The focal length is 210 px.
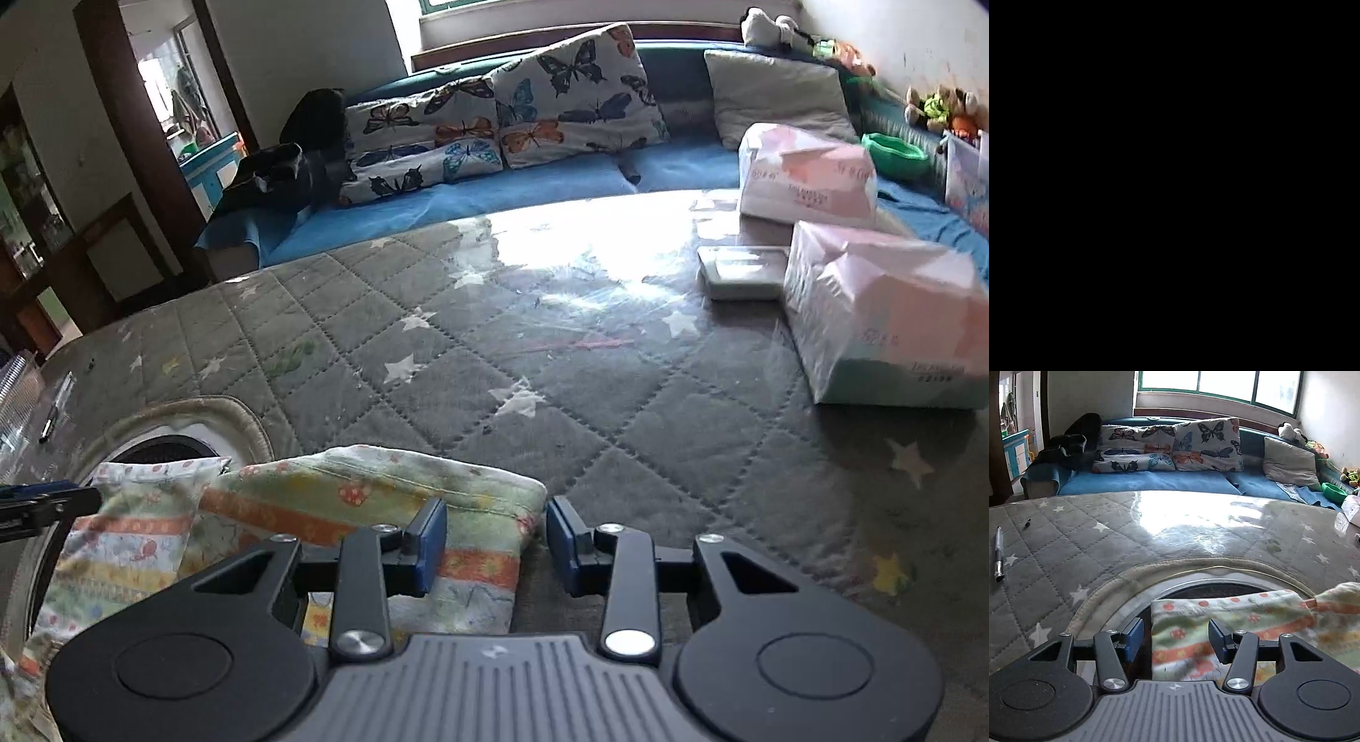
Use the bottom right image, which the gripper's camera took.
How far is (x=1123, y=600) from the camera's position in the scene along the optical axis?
0.646 feet

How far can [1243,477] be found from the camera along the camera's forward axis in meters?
1.497

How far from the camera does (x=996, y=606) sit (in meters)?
0.167

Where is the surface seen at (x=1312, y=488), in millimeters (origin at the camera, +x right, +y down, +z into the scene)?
(1202, -623, 1510)

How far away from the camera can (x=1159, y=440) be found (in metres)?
1.438

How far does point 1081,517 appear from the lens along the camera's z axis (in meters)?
0.302

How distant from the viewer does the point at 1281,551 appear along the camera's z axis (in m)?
0.276

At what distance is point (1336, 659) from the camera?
0.149 m

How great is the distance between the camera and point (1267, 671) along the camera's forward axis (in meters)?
0.145

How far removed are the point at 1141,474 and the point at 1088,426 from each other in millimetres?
629

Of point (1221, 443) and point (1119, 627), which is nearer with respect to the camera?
point (1119, 627)

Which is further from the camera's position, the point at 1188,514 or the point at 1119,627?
the point at 1188,514

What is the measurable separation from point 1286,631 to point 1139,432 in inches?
64.28

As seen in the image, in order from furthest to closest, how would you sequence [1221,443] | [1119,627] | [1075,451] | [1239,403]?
[1239,403] → [1221,443] → [1075,451] → [1119,627]

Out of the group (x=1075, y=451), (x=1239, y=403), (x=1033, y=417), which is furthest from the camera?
(x=1033, y=417)

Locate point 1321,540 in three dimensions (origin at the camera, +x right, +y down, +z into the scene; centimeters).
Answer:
(26.4, -3.4, 31.5)

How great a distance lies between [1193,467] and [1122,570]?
143.9 cm

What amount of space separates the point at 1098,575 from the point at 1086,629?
0.216 feet

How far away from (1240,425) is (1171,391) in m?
0.872

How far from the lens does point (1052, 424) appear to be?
1.378 m

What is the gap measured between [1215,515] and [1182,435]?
4.648 ft

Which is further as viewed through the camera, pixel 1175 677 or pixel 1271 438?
pixel 1271 438

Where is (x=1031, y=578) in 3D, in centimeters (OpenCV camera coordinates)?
(-16.5, 2.2, 20.3)
